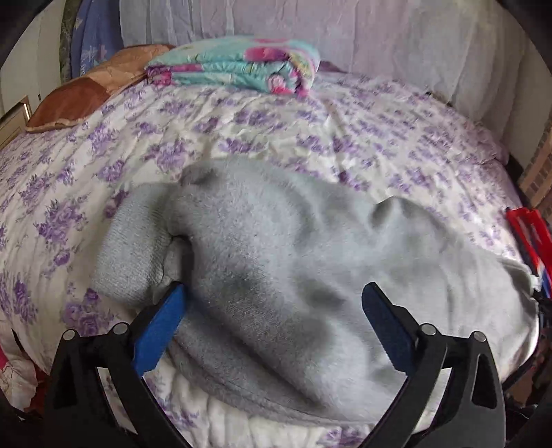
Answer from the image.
The distance from the camera to pixel (x=269, y=191) is 13.8 cm.
The depth of pixel (x=174, y=206) is 10.2 cm.
The camera is separated from pixel (x=262, y=356) by 9.0 cm.
The distance from the camera to pixel (x=341, y=194) comes out to 17.5 cm.
